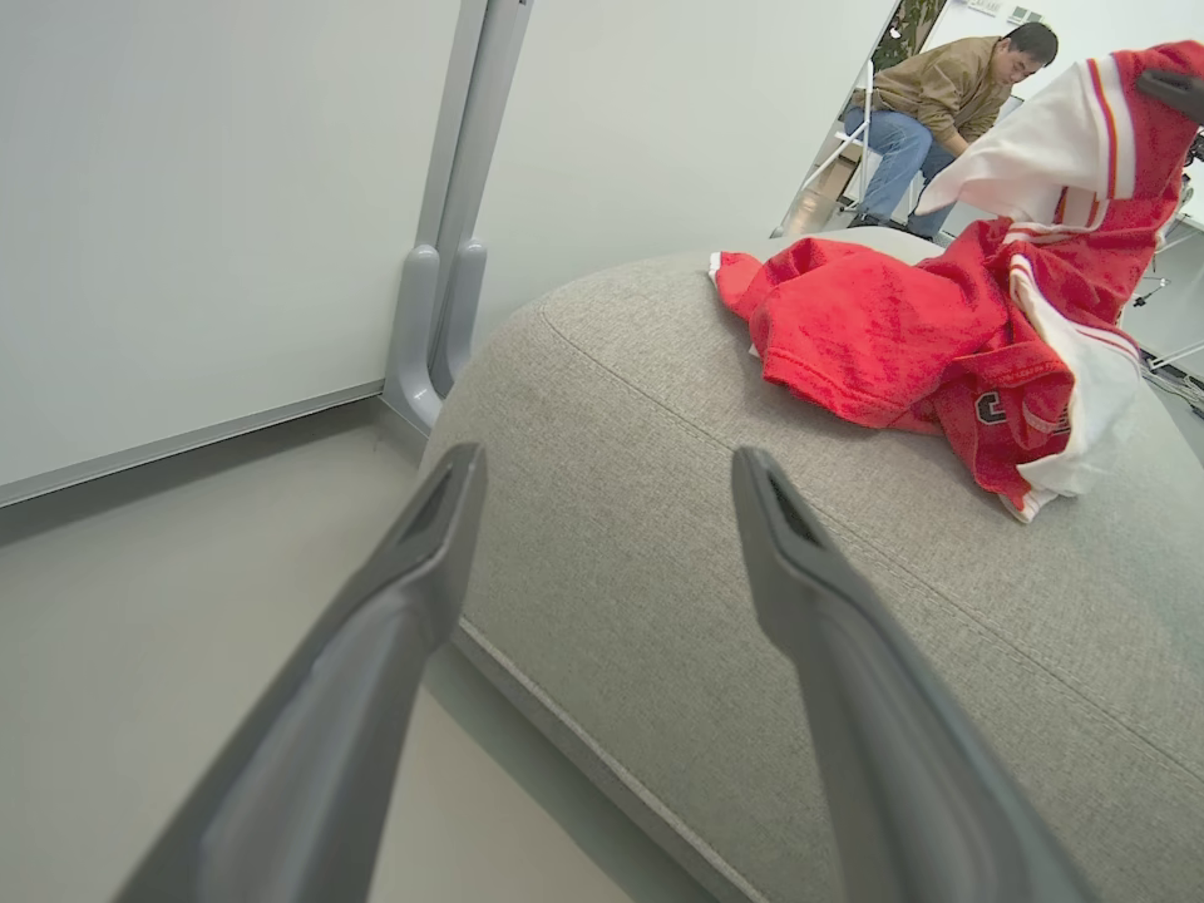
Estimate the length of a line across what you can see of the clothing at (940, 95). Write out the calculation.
Real size ≈ 38.4 cm
Edge pixels: (930, 50), (951, 137)
Size in pixels = √((951 - 930)² + (137 - 50)²) = 89 px
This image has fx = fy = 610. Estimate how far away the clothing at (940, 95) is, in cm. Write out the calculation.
Depth = focal length × real size / size in pixels = 610 × 38.4 / 89 = 263.2 cm
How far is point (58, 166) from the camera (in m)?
0.341
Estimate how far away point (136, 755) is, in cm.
38.4
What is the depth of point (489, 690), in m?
0.508
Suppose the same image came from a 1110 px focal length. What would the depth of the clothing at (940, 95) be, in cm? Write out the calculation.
Depth = focal length × real size / size in pixels = 1110 × 38.4 / 89 = 478.9 cm
